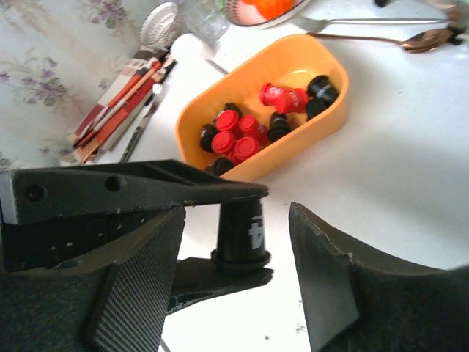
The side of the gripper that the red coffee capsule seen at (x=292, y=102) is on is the right.
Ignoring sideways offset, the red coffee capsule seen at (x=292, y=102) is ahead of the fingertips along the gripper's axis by 10 inches.
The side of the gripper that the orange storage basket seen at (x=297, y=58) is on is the right.
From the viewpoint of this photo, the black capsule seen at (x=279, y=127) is 16 inches away.
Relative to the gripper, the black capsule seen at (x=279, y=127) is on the right.
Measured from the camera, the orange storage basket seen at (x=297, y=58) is 17 inches away.
